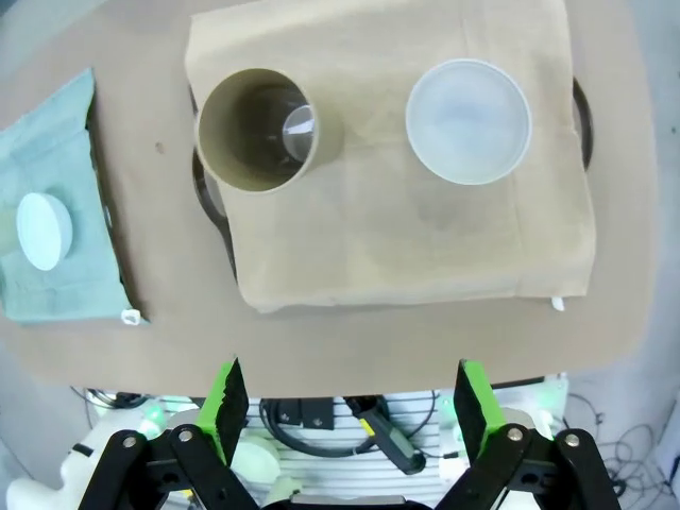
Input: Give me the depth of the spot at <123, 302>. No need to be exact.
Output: 19 inches
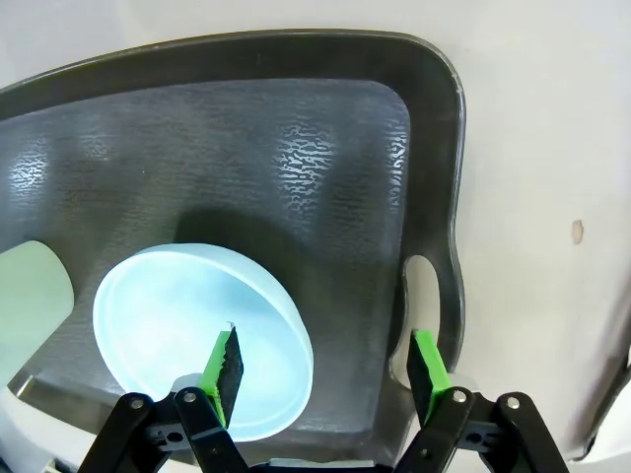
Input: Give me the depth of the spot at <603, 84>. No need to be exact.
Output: 5 inches
